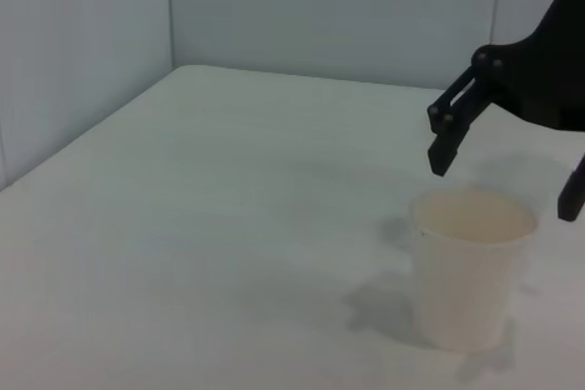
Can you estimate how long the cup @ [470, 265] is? around 100mm
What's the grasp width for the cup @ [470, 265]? around 63mm
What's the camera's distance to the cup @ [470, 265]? around 422mm
